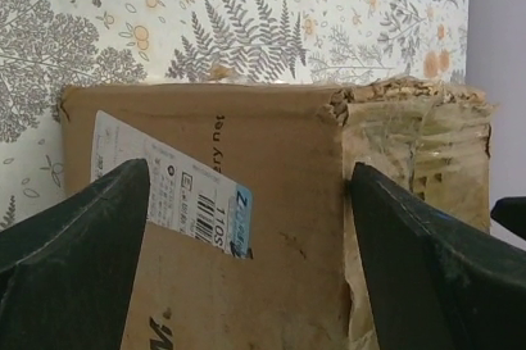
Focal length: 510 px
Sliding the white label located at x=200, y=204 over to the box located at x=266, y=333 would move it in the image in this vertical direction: down.
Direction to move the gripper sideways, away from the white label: right.
